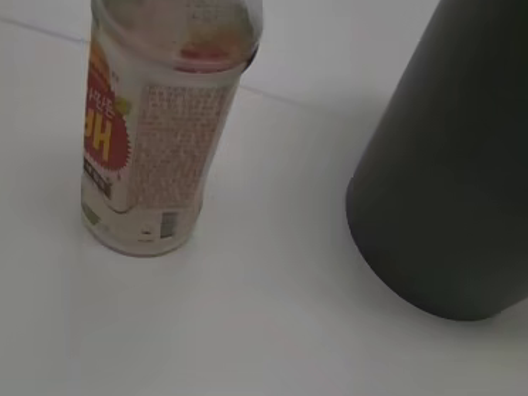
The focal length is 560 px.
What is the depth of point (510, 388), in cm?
38.7
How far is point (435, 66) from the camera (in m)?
0.29
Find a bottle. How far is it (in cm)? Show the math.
Position in the image: (162, 50)
Endpoints: (90, 30), (260, 40)
Size in pixels = √((260 − 90)² + (40 − 30)²) = 170 px
Real size ≈ 6.7 cm
Depth = focal length × real size / size in pixels = 560 × 6.7 / 170 = 22.1 cm
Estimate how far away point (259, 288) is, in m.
0.35
